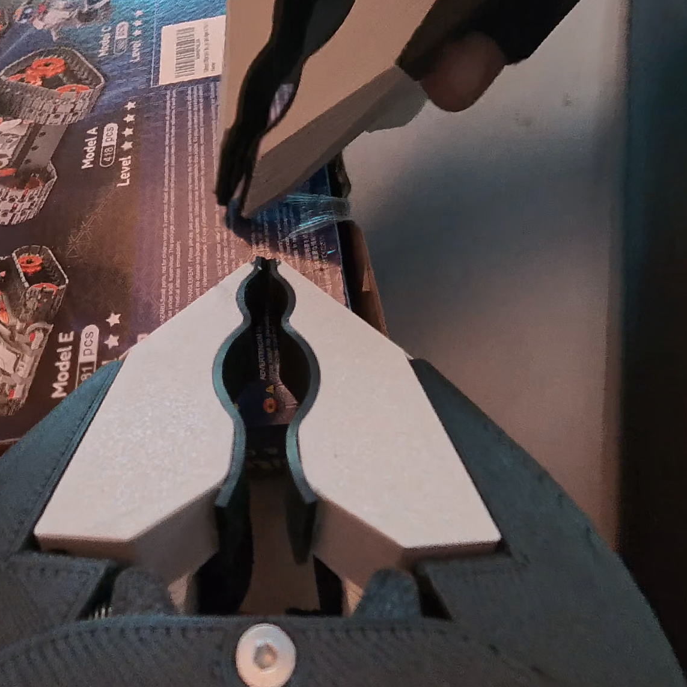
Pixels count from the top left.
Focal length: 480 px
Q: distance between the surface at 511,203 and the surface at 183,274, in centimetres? 15.5 cm.
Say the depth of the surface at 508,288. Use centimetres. 21.2 cm.
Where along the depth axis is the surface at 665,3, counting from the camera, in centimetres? 25.7 cm.
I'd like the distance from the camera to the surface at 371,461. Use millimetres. 78 mm.
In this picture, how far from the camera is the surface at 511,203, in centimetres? 23.0 cm.
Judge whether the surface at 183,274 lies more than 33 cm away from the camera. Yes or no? No.
